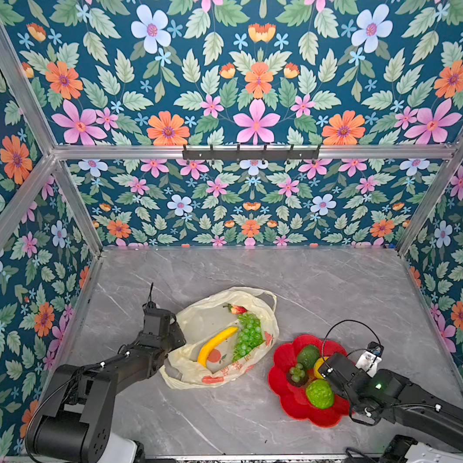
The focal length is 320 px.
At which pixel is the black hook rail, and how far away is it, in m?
(292, 155), 0.930 m
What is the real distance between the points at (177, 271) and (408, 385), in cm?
81.7
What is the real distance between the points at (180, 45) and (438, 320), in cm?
111.1
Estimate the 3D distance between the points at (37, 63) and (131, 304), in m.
0.69
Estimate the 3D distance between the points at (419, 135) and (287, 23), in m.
0.49
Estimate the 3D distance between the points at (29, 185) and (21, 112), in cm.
19.3
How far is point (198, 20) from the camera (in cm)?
71.3
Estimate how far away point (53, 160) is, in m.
0.94
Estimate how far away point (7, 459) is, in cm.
78.5
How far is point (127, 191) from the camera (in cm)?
107.4
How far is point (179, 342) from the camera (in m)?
0.87
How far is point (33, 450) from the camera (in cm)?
44.7
